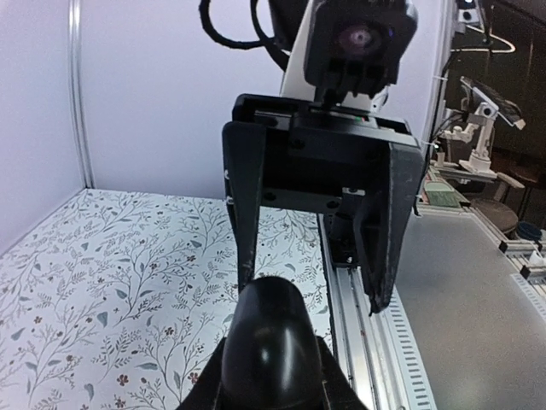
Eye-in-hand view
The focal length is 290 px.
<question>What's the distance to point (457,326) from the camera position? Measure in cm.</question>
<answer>That's 39.6 cm.</answer>
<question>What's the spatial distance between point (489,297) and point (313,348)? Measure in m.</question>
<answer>That's roughly 0.597 m.</answer>
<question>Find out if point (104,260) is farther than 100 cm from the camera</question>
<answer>No.</answer>
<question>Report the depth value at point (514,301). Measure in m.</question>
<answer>Approximately 0.432 m.</answer>
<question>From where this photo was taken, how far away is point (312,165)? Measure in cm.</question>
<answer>Point (312,165) sits about 16.5 cm away.</answer>
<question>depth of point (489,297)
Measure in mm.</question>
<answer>It's 451 mm away.</answer>
